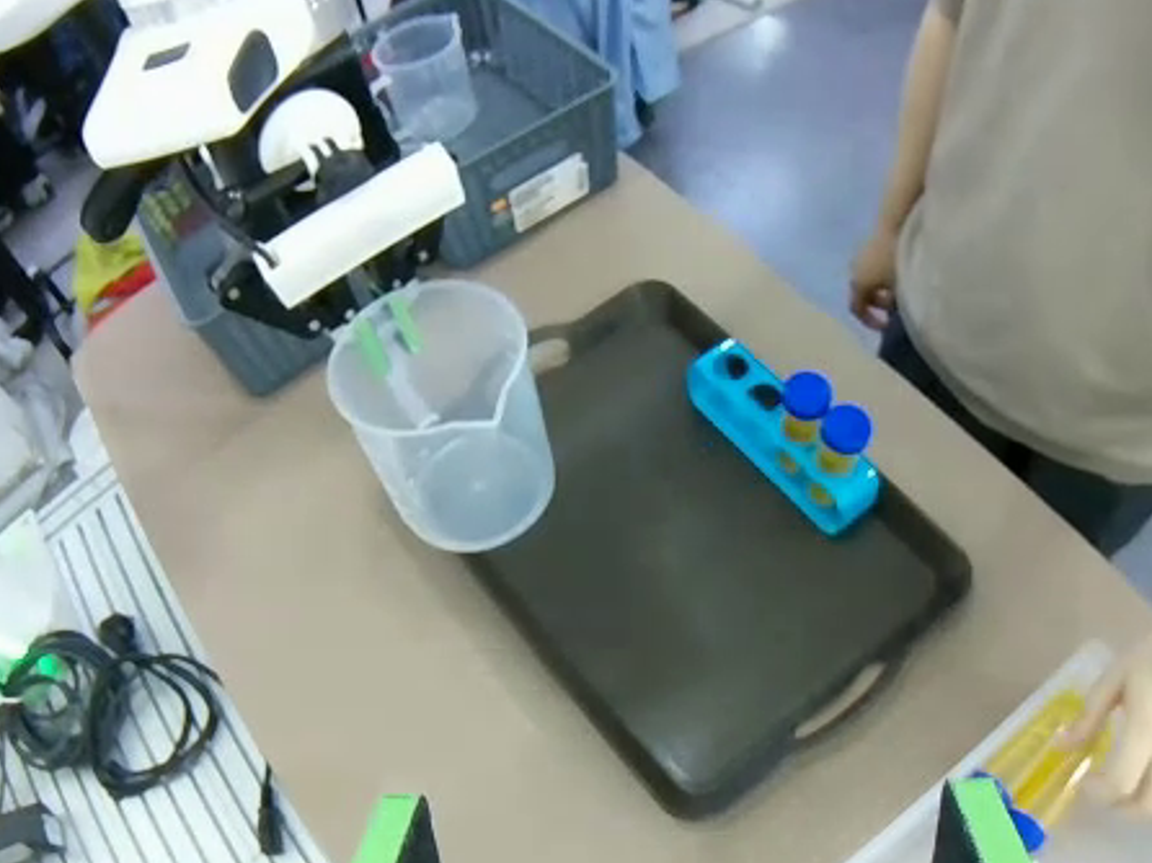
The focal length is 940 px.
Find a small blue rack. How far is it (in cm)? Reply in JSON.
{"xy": [732, 383], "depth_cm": 70.5}
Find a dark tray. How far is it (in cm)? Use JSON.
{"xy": [703, 621], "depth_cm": 68.7}
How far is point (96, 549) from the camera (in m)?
0.916
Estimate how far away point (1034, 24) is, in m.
0.512
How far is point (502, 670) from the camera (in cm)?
68.7
